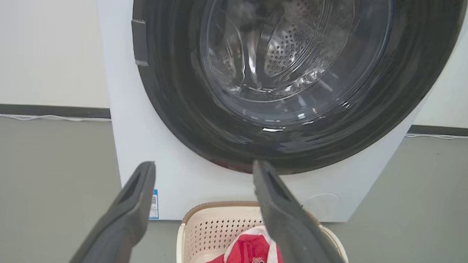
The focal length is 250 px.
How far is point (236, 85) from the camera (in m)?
0.470
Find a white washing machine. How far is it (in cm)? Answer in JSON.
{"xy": [277, 55], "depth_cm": 45.5}
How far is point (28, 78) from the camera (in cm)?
98.1
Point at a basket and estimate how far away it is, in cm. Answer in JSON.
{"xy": [217, 221], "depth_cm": 57.8}
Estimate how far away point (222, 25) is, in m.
0.407
